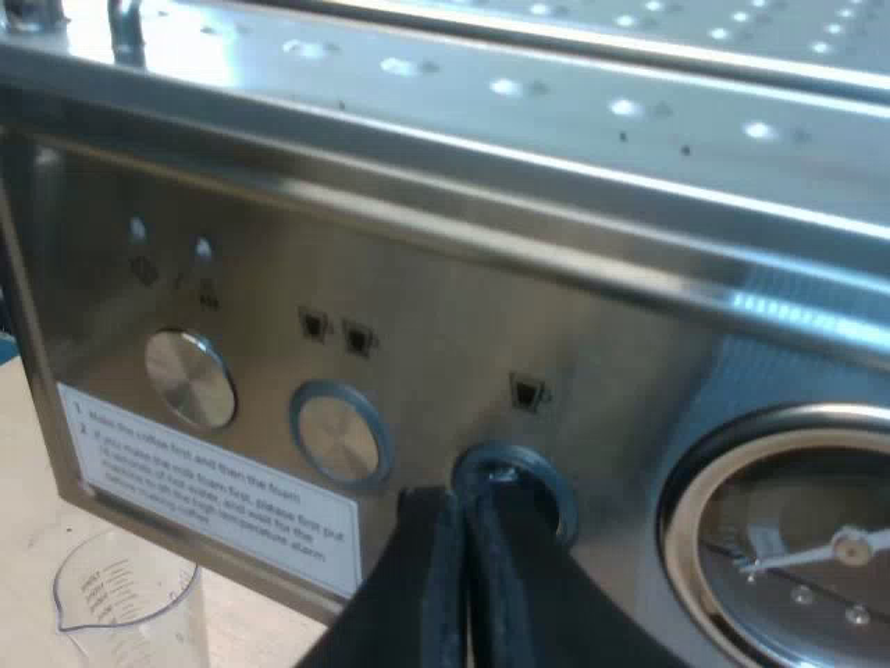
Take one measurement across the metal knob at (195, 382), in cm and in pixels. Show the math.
Actual size ~ 1.9 cm
Endpoints: (158, 333), (226, 424)
Apparent size = sqrt((226 - 158)**2 + (424 - 333)**2) = 114 px
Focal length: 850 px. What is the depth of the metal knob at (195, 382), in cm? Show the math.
Depth = focal length * actual size / apparent size = 850 * 1.9 / 114 = 14.2 cm
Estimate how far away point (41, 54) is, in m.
0.130
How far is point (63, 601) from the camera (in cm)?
30.8
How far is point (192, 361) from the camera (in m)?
0.143
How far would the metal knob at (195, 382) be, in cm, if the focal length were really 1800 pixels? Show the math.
Depth = focal length * actual size / apparent size = 1800 * 1.9 / 114 = 30.0 cm
